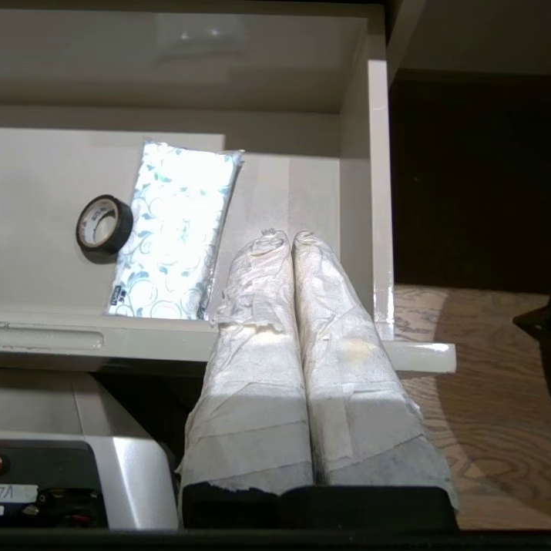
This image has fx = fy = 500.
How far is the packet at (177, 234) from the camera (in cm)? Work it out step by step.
Real size ≈ 9.0 cm
Edge pixels: (133, 224), (219, 244)
Apparent size = √((219 − 133)² + (244 − 224)²) = 88 px
Distance from the camera = focal length × real size / apparent size = 500 × 9.0 / 88 = 51.1 cm
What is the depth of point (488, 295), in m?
0.91
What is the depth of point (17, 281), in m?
0.53
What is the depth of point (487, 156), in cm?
97.9
